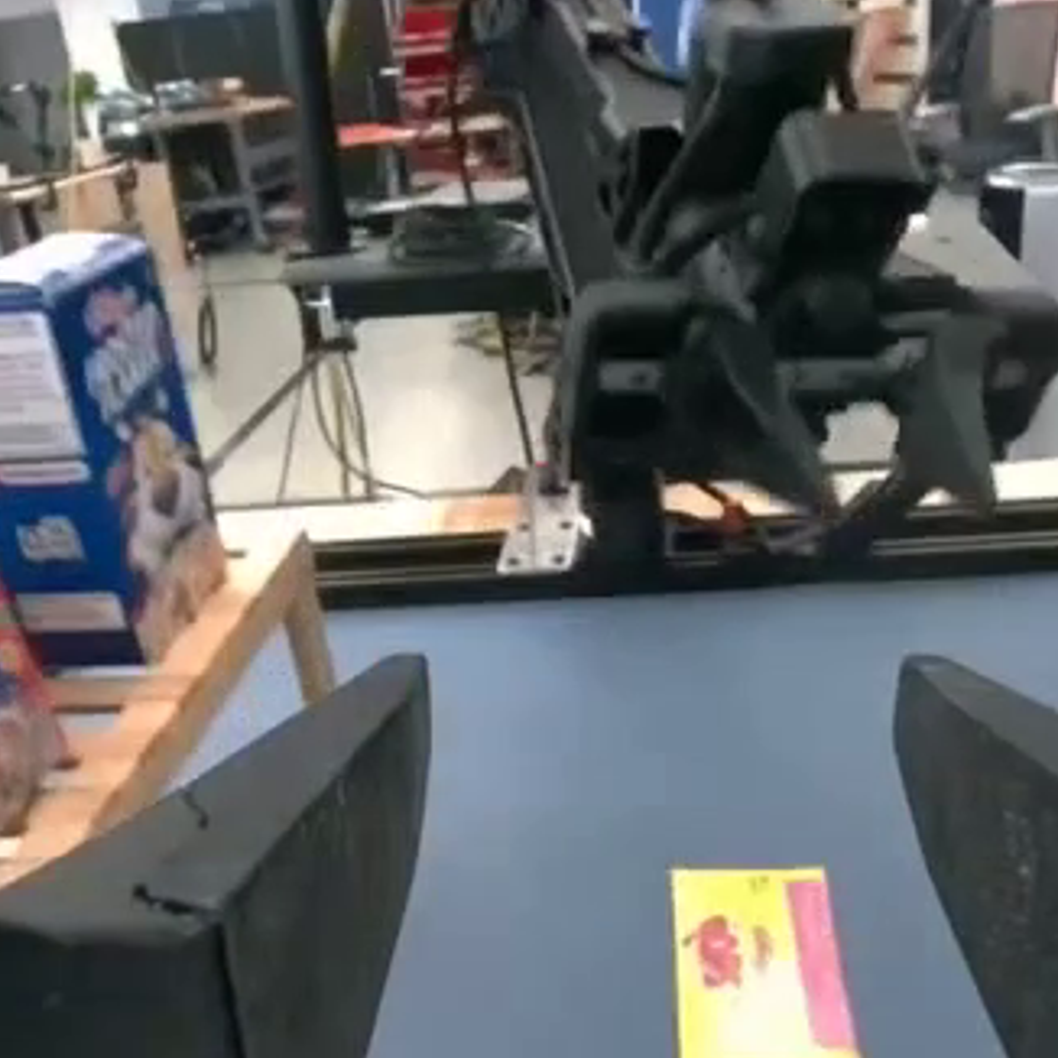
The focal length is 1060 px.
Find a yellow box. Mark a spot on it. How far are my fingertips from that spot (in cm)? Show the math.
Where the fingertips would meet: pixel (668, 700), depth ≈ 11.0 cm
Yellow box: pixel (767, 1036), depth ≈ 23.7 cm
Ahead = object depth - fingertip depth = 23.7 - 11.0 = 12.7 cm
Right of the fingertips ≈ 3.5 cm
Down from the fingertips ≈ 9.9 cm
Distance = sqrt(ahead^2 + right^2 + down^2) = sqrt(12.7^2 + 3.5^2 + 9.9^2) = 16.5 cm
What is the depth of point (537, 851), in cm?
48.5
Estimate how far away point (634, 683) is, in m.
0.600
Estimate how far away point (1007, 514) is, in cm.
70.7
